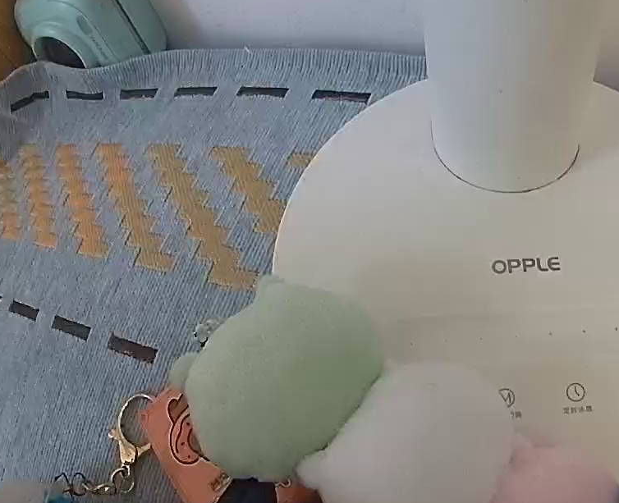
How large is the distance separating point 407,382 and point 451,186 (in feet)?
0.258

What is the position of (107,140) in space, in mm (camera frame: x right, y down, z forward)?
(-111, -62, 254)

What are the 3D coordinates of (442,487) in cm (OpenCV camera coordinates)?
(2.5, 4.7, 9.0)

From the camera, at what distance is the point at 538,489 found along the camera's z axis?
0.088 metres

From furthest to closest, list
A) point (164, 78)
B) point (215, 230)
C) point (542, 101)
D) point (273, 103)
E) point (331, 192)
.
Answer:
point (164, 78), point (273, 103), point (215, 230), point (331, 192), point (542, 101)

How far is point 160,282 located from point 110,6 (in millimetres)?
146

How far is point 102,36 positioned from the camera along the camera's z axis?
0.232 meters

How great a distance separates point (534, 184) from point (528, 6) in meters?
0.069

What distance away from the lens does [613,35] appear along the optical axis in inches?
6.14

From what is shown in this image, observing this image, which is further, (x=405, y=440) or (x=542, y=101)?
(x=542, y=101)

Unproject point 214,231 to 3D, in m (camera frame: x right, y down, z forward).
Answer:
(-0.038, -0.009, 0.201)

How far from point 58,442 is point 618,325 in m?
0.214

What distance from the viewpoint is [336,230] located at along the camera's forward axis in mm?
164

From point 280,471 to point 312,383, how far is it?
0.070ft

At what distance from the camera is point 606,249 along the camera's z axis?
134 millimetres

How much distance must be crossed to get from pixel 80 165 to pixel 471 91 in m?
0.211

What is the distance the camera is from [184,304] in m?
0.191

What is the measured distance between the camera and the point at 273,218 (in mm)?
194

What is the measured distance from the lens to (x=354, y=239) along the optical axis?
161 millimetres

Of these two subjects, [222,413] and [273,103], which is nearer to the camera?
[222,413]

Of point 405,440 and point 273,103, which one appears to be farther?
point 273,103

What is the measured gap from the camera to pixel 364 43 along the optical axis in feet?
0.731

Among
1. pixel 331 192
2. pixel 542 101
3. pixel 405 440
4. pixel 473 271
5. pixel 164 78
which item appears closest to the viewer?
pixel 405 440
